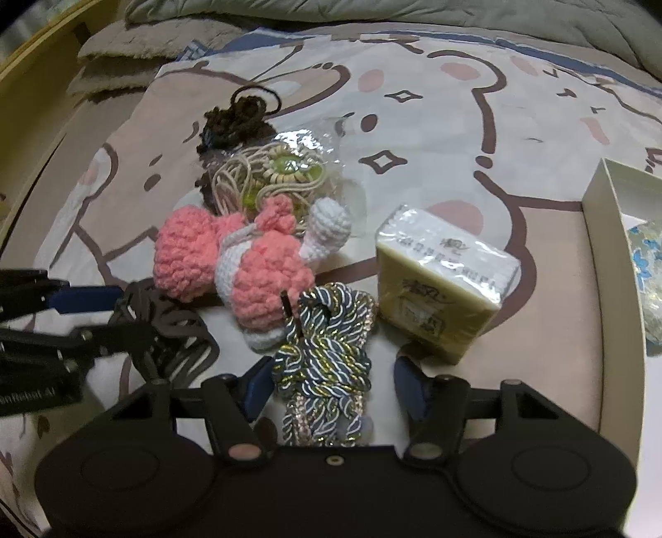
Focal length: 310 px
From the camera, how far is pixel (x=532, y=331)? Somewhere near 15.5cm.
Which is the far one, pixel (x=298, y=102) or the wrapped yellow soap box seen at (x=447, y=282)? Pixel (x=298, y=102) is further away.
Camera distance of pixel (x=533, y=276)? Maybe 16.9cm.
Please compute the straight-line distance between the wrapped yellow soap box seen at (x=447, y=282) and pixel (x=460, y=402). That's roughly 4.4cm.
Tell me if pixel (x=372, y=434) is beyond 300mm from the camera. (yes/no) no
